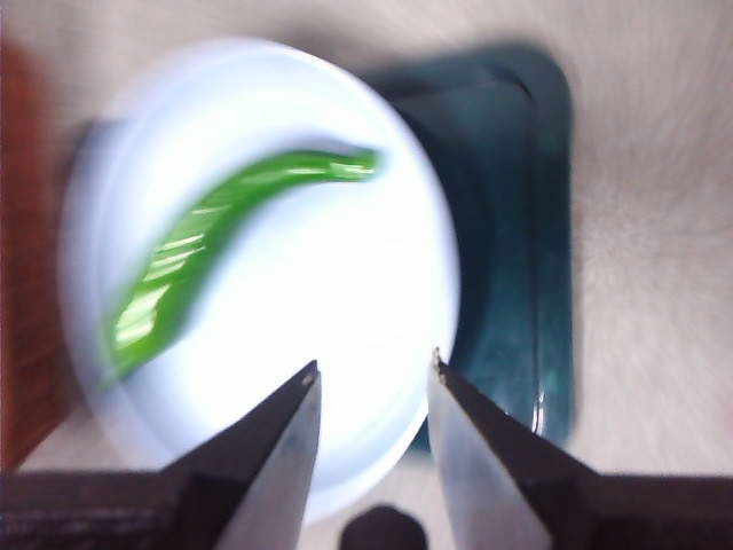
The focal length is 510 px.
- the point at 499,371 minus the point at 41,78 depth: -0.09 m
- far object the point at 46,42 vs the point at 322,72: the point at 46,42
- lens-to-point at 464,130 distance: 0.21 m
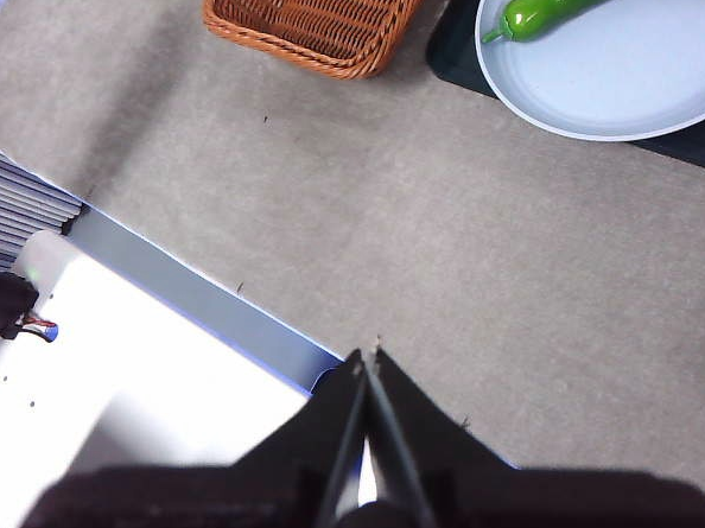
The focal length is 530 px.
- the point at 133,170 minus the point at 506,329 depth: 0.18 m
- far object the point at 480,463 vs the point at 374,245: the point at 374,245
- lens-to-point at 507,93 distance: 0.38 m
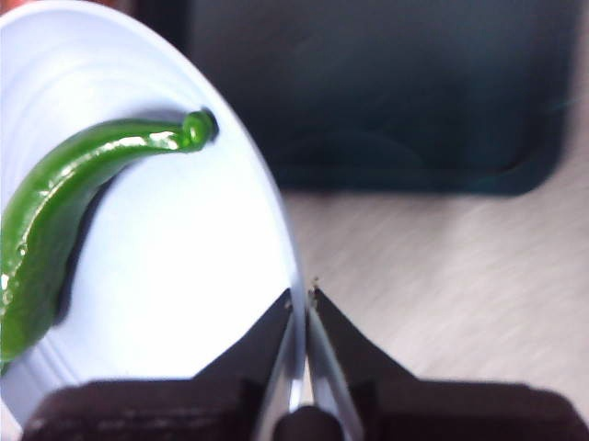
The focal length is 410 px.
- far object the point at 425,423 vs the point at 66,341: the point at 66,341
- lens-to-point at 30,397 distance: 0.19 m
